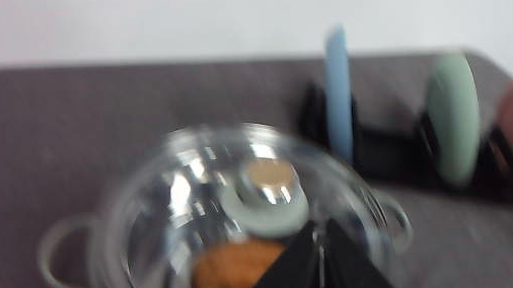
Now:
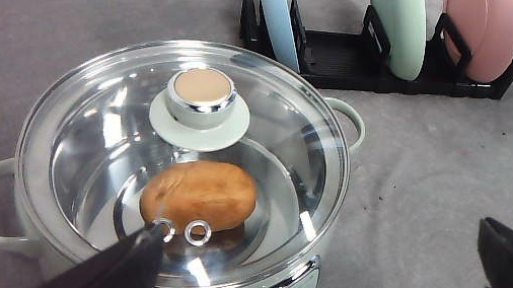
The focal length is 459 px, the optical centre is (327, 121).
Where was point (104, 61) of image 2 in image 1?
[188, 140]
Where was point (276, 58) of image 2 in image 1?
[332, 148]
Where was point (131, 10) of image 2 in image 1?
[206, 92]
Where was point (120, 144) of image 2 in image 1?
[183, 215]
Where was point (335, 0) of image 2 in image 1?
[389, 100]
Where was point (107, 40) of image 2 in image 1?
[183, 116]
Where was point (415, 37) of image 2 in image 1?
[464, 145]
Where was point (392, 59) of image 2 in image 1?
[441, 163]
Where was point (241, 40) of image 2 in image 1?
[300, 127]
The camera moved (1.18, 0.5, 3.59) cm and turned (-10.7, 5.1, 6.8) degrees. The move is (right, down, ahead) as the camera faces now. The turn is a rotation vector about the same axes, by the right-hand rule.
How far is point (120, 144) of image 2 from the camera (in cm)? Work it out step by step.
Match in image 1: (183, 215)
Lens distortion: small
With the camera's turn undone = (183, 215) rotated by (10.7, -5.1, -6.8) degrees = (148, 149)
Parallax in x = 148 - 120 = 28 px
Pixels from centre = 148 - 327 = -179 px
Depth = (focal length × move right - pixels from centre × move ahead) / parallax = (459 × 1.18 - (-179) × 3.59) / 28 = (541.62 - (-642.61)) / 28 = 1184.23 / 28 = 42.3 cm
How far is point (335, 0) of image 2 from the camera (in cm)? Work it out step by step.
Match in image 1: (389, 100)
Lens distortion: small
With the camera's turn undone = (389, 100) rotated by (10.7, -5.1, -6.8) degrees = (341, 8)
Parallax in y = 8 - 0 = 8 px, too small to triangulate
Estimated depth ≈ 84.4 cm
